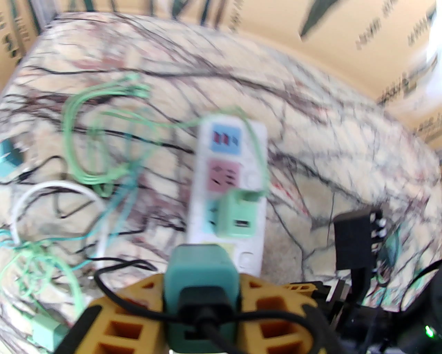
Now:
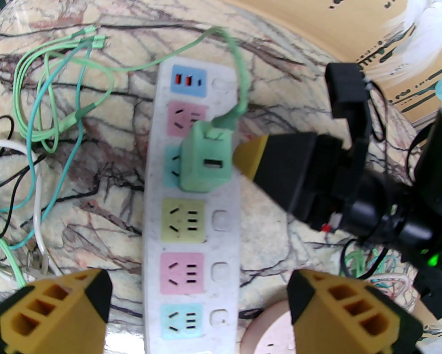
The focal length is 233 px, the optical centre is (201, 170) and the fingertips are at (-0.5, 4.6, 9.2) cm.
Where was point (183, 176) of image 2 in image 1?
[218, 227]
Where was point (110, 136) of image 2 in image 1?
[157, 184]
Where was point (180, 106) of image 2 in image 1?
[218, 164]
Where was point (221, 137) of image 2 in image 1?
[249, 202]
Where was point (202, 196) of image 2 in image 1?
[232, 240]
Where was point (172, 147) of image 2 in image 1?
[210, 201]
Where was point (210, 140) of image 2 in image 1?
[240, 206]
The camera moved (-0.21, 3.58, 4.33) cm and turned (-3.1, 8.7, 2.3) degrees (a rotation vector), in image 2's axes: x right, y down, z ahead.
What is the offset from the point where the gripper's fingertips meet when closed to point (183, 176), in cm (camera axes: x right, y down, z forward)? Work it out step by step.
In image 1: (218, 227)
Lens distortion: small
Without the rotation = (218, 227) rotated by (3.1, -8.7, -2.3) degrees = (185, 214)
Disparity in y = 214 − 176 = 38 px
Pixels from centre = 214 − 170 = 44 px
Depth = (focal length × move down − pixels from centre × move ahead) / disparity = (233 × 3.58 − 44 × 4.33) / 38 = (834.14 − 190.52) / 38 = 643.62 / 38 = 16.9 cm
Right of the camera = (x − centre x) × depth / focal length = (183 − 201) × 16.9 / 233 = -1.3 cm
Down from the camera = (y − centre y) × depth / focal length = (176 − 170) × 16.9 / 233 = 0.4 cm
From the fingertips = (right, down, depth) − fingertips = (-1.3, 0.4, 16.9) − (-0.5, 4.6, 9.2) = (-0.8, -4.2, 7.7) cm
If I closed now, would that point be between the fingertips? no
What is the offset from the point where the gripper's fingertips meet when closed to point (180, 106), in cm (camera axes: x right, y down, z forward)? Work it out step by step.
In image 1: (218, 164)
Lens distortion: small
Without the rotation = (218, 164) rotated by (3.1, -8.7, -2.3) degrees = (182, 151)
Disparity in y = 151 − 106 = 45 px
Pixels from centre = 151 − 170 = -19 px
Depth = (focal length × move down − pixels from centre × move ahead) / disparity = (233 × 3.58 − (-19) × 4.33) / 45 = (834.14 − (-82.27)) / 45 = 916.41 / 45 = 20.4 cm
Right of the camera ≈ -1.9 cm
Down from the camera ≈ -5.8 cm
From the fingertips = (right, down, depth) − fingertips = (-1.9, -5.8, 20.4) − (-0.5, 4.6, 9.2) = (-1.4, -10.4, 11.2) cm
If I closed now, would that point be between the fingertips? no
